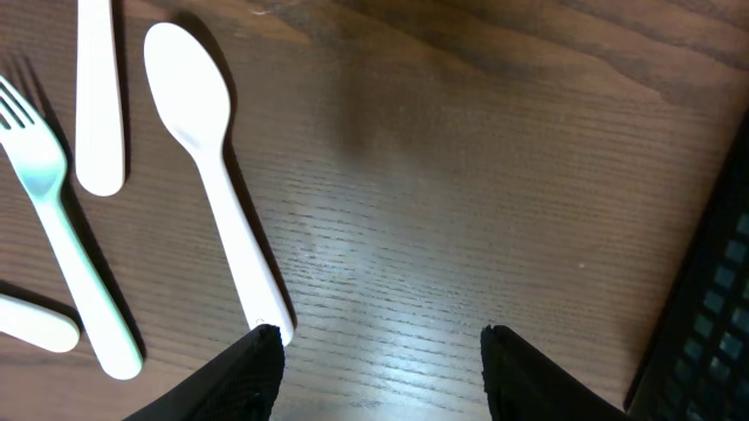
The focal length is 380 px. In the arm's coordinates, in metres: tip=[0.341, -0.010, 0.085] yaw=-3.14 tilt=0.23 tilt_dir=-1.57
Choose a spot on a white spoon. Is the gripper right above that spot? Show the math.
White spoon: pixel (38, 325)
Going straight down, the gripper lands at: (375, 235)
Error right in the image ≈ -0.178 m
Error up in the image ≈ -0.051 m
Image right, in the arm's axes = (cos(yaw), sin(yaw)) = (cos(-3.14), sin(-3.14)) = (-1.000, -0.002)
Image up, in the arm's axes = (-sin(yaw), cos(yaw)) = (0.002, -1.000)
Move = error right · image right + error up · image up = -0.178 · (-1.000, -0.002) + (-0.051) · (0.002, -1.000) = (0.178, 0.051) m
Goal = tip + move = (0.341, -0.010) + (0.178, 0.051) = (0.519, 0.041) m
Length of the move = √(0.178² + 0.051²) = 0.185 m
Lined up (within 0.02 m)? 0.185 ≥ 0.02, so no
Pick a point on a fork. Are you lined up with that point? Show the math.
Fork: pixel (29, 142)
Going straight down, the gripper lands at: (375, 235)
Error right in the image ≈ -0.162 m
Error up in the image ≈ 0.045 m
Image right, in the arm's axes = (cos(yaw), sin(yaw)) = (cos(-3.14), sin(-3.14)) = (-1.000, -0.002)
Image up, in the arm's axes = (-sin(yaw), cos(yaw)) = (0.002, -1.000)
Move = error right · image right + error up · image up = -0.162 · (-1.000, -0.002) + 0.045 · (0.002, -1.000) = (0.162, -0.045) m
Goal = tip + move = (0.341, -0.010) + (0.162, -0.045) = (0.503, -0.055) m
Length of the move = √(0.162² + (-0.045)²) = 0.168 m
Lined up (within 0.02 m)? 0.168 ≥ 0.02, so no
